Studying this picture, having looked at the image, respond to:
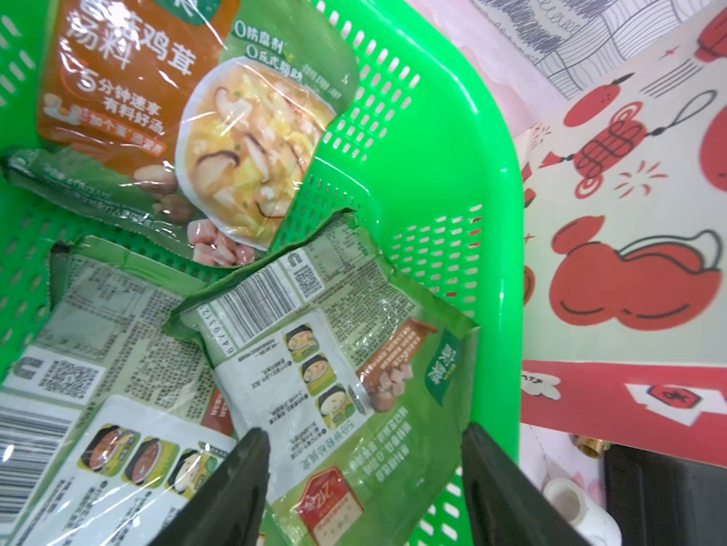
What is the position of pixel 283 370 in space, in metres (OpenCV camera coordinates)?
(-0.040, 0.045, 0.152)

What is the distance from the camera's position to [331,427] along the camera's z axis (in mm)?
154

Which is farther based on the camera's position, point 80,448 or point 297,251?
point 297,251

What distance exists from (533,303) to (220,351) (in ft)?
0.526

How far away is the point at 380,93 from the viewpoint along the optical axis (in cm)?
17.5

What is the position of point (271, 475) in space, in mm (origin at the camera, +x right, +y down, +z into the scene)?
(-41, 84, 138)

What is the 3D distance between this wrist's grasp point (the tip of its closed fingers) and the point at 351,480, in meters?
0.068

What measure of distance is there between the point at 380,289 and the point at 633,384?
0.134 meters

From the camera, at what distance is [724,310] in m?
0.103

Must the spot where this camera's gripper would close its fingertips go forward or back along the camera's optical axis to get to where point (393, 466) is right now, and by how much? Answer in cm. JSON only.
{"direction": "forward", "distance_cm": 5.1}

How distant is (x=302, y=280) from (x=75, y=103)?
0.406 ft

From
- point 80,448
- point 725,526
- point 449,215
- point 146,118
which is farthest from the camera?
point 725,526

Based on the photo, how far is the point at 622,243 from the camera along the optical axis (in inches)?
5.51

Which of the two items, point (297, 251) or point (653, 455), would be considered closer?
point (297, 251)

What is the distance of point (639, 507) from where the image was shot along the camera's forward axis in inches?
11.29

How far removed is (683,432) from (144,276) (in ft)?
0.913

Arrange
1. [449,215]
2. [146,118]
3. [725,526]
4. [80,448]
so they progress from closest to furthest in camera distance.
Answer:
[80,448] < [146,118] < [449,215] < [725,526]

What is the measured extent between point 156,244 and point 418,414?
152 millimetres

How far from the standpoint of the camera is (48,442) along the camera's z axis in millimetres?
112

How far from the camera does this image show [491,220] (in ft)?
0.540

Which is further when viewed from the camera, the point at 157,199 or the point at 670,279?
the point at 157,199

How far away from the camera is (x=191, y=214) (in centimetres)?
15.7

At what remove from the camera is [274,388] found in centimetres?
14.7

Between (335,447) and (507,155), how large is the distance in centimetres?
17.0

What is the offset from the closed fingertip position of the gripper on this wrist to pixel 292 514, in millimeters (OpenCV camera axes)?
(-32, 51, 41)

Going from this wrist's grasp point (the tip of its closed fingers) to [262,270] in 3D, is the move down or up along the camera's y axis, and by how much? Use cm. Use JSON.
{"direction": "up", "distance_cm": 5.0}

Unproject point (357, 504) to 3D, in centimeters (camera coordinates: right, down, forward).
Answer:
(-0.3, 9.9, 14.3)
